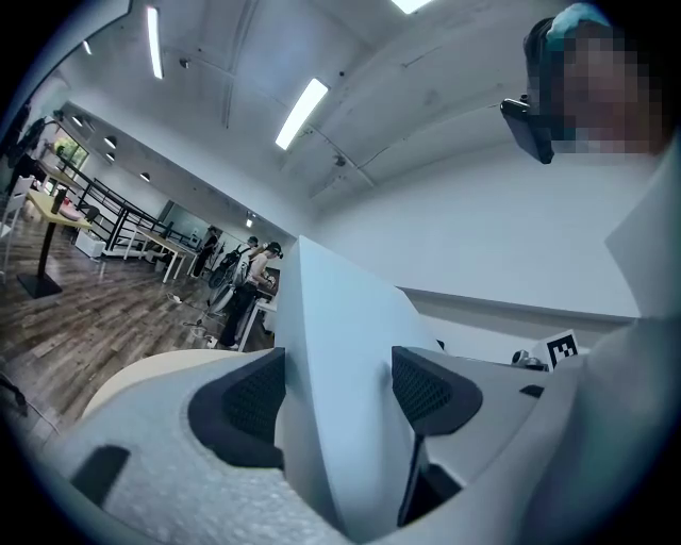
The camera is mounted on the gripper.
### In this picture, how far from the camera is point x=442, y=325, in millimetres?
around 1019 mm

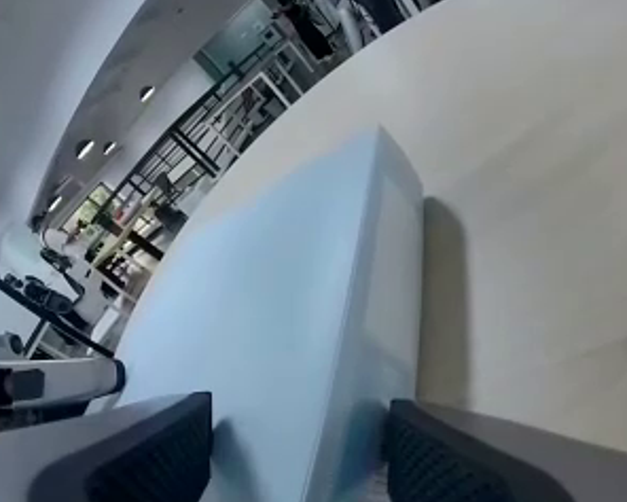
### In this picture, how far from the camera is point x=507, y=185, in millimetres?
around 180 mm

